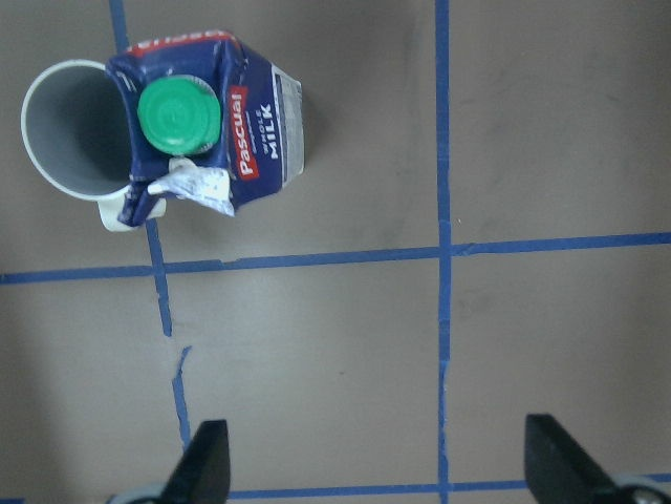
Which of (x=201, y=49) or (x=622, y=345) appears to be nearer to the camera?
(x=201, y=49)

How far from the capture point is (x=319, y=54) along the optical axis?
0.371 meters

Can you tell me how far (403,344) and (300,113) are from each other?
21.7 centimetres

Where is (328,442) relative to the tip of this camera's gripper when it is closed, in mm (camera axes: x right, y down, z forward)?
(-20, 124, 304)

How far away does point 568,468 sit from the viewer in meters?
0.116

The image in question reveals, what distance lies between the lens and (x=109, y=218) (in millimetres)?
322

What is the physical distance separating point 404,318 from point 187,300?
191mm

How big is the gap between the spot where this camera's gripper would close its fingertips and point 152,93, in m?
0.153

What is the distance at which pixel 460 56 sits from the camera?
369 mm

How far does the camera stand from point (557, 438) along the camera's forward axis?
127 millimetres

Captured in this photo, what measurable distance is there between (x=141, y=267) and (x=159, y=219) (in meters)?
0.046

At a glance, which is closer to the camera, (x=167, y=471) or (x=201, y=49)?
(x=201, y=49)

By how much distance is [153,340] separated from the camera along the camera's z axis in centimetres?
44.0

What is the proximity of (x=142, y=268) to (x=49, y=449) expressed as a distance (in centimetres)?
21.8

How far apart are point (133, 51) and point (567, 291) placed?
373 mm

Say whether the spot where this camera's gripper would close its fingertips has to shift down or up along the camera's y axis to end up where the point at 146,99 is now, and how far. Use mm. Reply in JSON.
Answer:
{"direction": "up", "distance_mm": 119}

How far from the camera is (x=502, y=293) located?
419 millimetres

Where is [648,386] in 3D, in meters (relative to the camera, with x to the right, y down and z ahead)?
(0.282, 0.122, 0.440)

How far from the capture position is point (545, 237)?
0.405m

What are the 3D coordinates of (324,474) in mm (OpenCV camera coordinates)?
(-13, 216, 474)

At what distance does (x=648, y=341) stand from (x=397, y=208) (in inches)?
9.99

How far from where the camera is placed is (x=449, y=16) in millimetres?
362

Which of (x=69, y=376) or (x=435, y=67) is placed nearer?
(x=435, y=67)

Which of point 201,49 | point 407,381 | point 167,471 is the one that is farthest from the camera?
point 167,471

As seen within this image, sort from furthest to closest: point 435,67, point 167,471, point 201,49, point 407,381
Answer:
point 167,471
point 407,381
point 435,67
point 201,49

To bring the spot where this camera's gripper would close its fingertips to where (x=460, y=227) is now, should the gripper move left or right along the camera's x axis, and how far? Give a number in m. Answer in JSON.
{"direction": "right", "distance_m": 0.090}

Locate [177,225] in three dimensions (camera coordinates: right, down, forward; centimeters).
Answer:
(-13.4, -2.3, 41.0)
